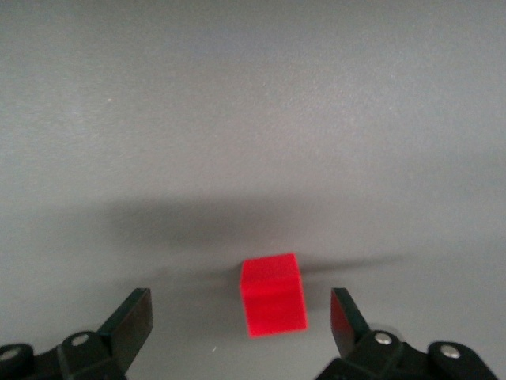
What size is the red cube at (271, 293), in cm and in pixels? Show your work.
Physical size ≈ 4.6 cm
Edge pixels: (266, 257), (278, 333)
Apparent size = √((278 - 266)² + (333 - 257)²) = 77 px
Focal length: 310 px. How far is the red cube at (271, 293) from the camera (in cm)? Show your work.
Depth = focal length · physical size / apparent size = 310 · 4.6 / 77 = 18.5 cm
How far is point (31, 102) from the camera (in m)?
0.195
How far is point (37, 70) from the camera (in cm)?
19.2
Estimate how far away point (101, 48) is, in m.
0.189
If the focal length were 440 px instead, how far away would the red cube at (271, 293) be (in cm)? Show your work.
Depth = focal length · physical size / apparent size = 440 · 4.6 / 77 = 26.3 cm
